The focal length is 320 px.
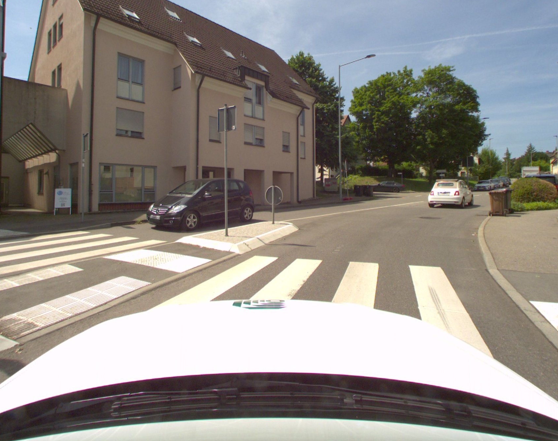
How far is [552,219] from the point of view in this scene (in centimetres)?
1129

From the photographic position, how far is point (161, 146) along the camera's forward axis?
16337 millimetres

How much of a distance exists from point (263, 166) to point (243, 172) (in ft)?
5.73

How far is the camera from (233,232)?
327 inches

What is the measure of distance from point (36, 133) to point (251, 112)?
37.5 ft

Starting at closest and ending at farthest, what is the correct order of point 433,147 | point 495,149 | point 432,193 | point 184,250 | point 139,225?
point 184,250
point 139,225
point 432,193
point 433,147
point 495,149

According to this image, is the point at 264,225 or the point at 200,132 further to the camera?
the point at 200,132

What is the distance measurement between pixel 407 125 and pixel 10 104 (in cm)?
4360

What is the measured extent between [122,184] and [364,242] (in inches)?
482

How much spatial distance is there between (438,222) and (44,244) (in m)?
11.5

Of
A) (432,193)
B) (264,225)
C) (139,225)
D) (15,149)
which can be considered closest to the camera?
(264,225)

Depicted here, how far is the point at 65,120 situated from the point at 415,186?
1752 inches

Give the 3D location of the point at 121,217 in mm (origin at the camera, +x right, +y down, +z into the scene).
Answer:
(-6075, -111, 11865)

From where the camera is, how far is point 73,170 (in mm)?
14617

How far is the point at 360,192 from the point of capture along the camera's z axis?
2936cm

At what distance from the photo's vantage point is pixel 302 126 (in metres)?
26.2

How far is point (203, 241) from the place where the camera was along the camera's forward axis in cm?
738

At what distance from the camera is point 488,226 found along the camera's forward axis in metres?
9.87

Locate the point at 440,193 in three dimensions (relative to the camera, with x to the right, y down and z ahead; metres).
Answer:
(8.25, -1.46, 17.07)

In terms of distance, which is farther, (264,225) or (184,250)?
(264,225)

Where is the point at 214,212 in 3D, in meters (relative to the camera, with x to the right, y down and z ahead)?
(-2.09, -0.28, 10.12)

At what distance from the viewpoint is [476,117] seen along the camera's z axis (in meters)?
44.1
